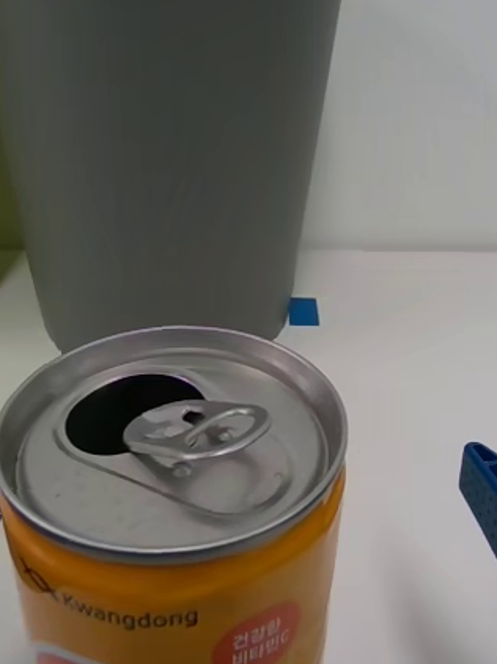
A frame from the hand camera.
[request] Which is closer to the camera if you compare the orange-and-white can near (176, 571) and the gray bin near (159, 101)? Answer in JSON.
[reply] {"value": "orange-and-white can"}
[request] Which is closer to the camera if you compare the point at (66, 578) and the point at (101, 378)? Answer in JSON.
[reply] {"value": "point at (66, 578)"}
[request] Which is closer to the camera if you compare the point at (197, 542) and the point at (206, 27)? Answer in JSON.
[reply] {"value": "point at (197, 542)"}
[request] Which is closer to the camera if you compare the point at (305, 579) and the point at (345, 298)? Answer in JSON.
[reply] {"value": "point at (305, 579)"}
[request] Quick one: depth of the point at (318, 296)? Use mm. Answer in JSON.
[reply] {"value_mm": 426}
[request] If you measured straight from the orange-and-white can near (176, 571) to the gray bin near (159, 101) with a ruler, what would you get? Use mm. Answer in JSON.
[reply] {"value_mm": 225}
